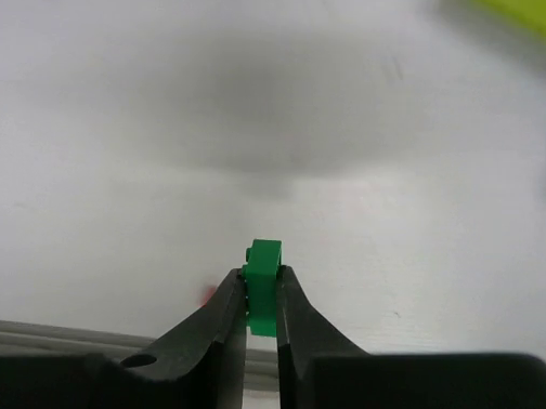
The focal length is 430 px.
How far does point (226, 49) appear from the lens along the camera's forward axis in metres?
0.166

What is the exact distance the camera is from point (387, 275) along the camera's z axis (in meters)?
0.201

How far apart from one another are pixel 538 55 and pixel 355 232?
9.6cm

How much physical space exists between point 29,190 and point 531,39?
224 millimetres

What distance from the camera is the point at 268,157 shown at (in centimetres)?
18.4

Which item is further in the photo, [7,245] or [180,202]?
[7,245]

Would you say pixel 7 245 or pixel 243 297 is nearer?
pixel 243 297

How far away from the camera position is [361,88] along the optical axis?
0.542 feet

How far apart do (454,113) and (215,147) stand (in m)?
0.097

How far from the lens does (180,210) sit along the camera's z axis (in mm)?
202

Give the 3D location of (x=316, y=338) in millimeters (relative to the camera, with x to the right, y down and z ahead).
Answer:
(9, 26, 84)

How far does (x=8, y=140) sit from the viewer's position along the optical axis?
0.199 m

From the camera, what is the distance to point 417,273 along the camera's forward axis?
0.199 metres

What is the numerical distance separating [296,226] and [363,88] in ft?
0.222

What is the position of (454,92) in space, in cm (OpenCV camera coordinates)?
(6.8, -4.2, 16.1)

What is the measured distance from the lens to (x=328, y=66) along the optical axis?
16.3 centimetres

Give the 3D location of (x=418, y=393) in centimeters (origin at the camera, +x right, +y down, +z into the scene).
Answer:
(1.1, 1.4, 3.1)

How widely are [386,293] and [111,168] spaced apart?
0.143m

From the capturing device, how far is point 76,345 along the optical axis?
0.256 m

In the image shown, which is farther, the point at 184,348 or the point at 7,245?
the point at 7,245

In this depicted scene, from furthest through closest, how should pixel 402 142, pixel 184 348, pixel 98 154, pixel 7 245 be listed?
pixel 7 245 > pixel 98 154 > pixel 402 142 > pixel 184 348

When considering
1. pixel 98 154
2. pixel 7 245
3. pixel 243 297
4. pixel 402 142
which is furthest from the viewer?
pixel 7 245

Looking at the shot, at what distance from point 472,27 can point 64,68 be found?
6.27 inches
